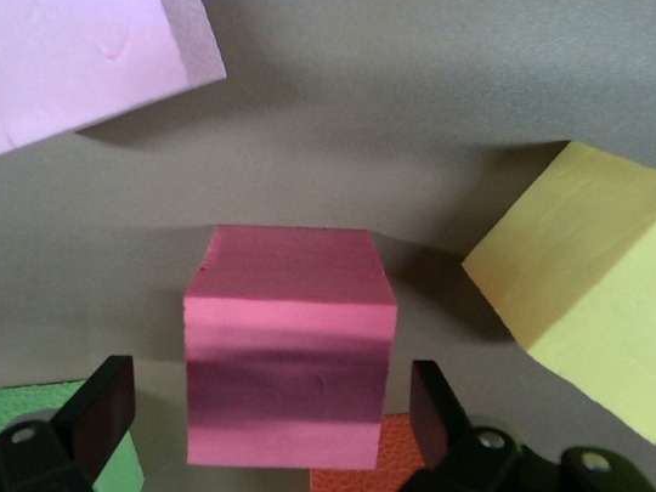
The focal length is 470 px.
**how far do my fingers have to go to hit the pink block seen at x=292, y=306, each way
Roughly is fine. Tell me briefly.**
The move is 1 centimetre right, 4 centimetres up and 3 centimetres back.

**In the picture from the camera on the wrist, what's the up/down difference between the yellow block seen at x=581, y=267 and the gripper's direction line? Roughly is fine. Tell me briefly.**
Move 5 centimetres up.

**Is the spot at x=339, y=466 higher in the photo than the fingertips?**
No.

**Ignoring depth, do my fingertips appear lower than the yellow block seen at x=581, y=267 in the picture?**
Yes.

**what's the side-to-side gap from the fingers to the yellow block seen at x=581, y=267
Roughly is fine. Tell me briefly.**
My estimate is 9 centimetres right.

